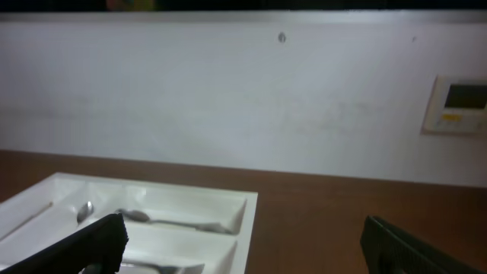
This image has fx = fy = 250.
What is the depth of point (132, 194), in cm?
48.1
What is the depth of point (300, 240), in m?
0.42
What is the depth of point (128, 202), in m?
0.48
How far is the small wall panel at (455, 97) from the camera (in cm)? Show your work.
True span ≈ 13.1 cm
Endpoints: (455, 76), (455, 133)
Apparent span = 133 - 76 = 57 px
Depth = focal length * true span / apparent span = 250 * 13.1 / 57 = 57.5 cm
